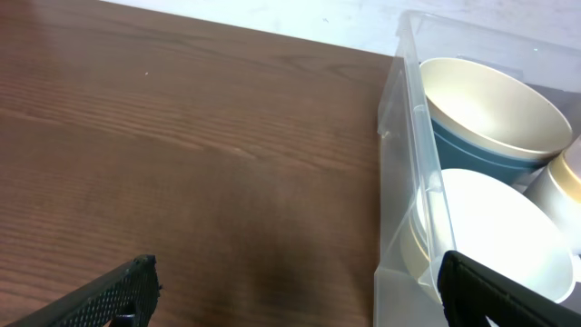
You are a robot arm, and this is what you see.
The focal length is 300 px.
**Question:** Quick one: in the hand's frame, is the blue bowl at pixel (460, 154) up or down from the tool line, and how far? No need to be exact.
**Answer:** 5 centimetres down.

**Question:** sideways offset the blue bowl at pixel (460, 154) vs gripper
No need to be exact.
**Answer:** 17 centimetres right.

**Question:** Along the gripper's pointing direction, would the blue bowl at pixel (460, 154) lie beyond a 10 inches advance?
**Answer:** No.

